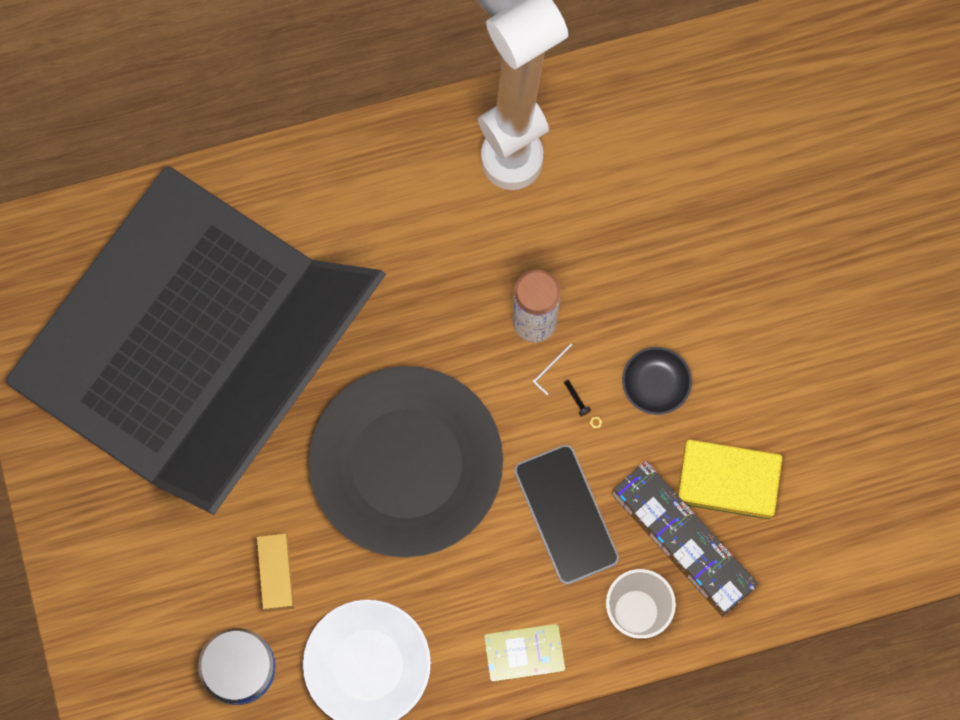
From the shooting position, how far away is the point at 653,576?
2328mm

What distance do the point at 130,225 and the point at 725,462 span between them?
0.764 meters

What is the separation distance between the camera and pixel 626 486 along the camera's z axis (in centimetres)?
238.9

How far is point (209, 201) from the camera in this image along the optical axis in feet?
8.206

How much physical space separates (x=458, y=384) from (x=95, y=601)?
49.0cm

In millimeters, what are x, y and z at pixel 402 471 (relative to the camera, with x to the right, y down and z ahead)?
(-91, 131, 2429)

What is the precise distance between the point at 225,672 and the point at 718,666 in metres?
1.185

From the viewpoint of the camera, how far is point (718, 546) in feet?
7.781

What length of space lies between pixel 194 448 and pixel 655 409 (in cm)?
53.9

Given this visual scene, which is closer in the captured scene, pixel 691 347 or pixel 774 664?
pixel 691 347

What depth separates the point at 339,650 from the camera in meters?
2.380

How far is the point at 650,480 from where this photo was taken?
239.0cm

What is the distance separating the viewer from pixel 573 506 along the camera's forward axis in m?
2.414

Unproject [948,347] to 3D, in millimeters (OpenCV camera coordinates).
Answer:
(557, -15, 2467)

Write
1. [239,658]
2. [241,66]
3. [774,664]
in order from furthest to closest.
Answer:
[241,66] > [774,664] > [239,658]

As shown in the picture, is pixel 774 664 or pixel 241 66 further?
pixel 241 66

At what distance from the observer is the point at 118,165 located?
3517mm
